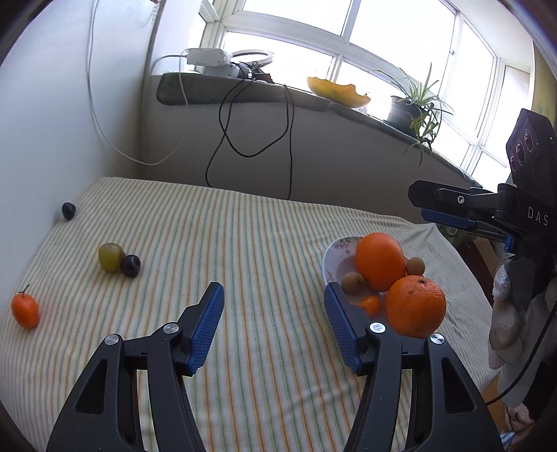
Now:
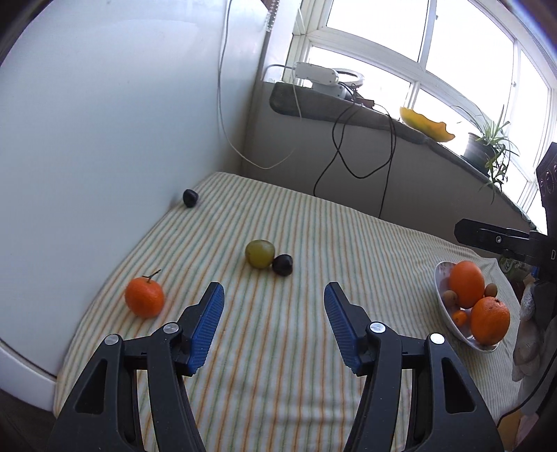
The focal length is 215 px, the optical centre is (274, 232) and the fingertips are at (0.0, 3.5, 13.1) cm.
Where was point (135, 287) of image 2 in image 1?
[16, 303]
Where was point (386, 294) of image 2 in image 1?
[256, 287]
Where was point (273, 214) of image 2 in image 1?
[139, 213]
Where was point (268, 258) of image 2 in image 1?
[115, 260]
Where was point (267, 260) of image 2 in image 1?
[113, 262]
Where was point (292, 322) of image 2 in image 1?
[133, 325]
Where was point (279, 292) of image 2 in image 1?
[124, 295]
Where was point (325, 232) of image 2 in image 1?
[191, 222]
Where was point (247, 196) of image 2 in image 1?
[120, 198]
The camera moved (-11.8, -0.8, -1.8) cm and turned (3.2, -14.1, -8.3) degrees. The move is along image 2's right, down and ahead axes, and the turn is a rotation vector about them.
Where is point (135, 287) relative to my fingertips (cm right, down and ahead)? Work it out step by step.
Match in image 1: (16, 303)
Lens distortion: too large to triangulate
Estimated depth ≈ 14.9 cm
Right of the camera ≈ -11.6 cm
Down from the camera ≈ 4.7 cm
Offset = (right, down, depth) - fingertips = (-11.6, 4.7, 14.9) - (0.0, 3.5, 13.1) = (-11.6, 1.2, 1.8) cm
Is that point where the fingertips would close? no
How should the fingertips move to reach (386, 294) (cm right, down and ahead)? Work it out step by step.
Match in image 1: (256, 287)
Lens distortion: too large to triangulate
Estimated depth ≈ 24.2 cm
Right of the camera ≈ 14.5 cm
Down from the camera ≈ 8.1 cm
Offset = (right, down, depth) - fingertips = (14.5, 8.1, 24.2) - (0.0, 3.5, 13.1) = (14.5, 4.6, 11.1) cm
Is that point where the fingertips would close? no
